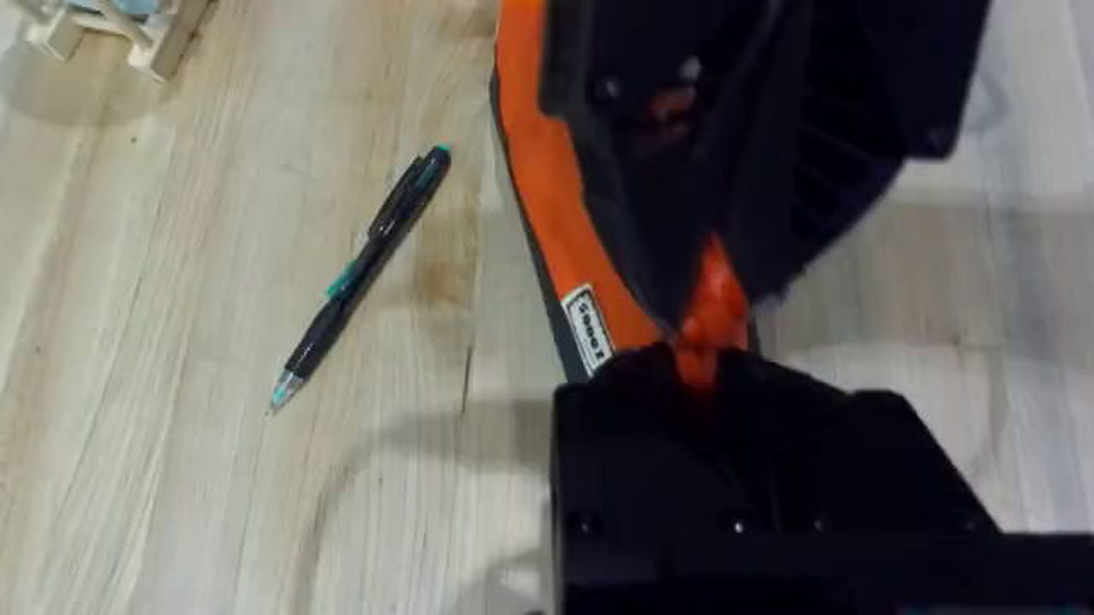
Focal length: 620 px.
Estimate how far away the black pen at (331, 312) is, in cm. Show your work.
Physical span ≈ 14.7 cm
Opposite edges: (270, 405), (443, 146)
Apparent span = √((443 - 270)² + (405 - 146)²) = 311 px
Depth = focal length · physical span / apparent span = 620 · 14.7 / 311 = 29.3 cm
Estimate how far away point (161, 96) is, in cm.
34.0
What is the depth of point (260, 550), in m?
0.268
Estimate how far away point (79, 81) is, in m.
0.349
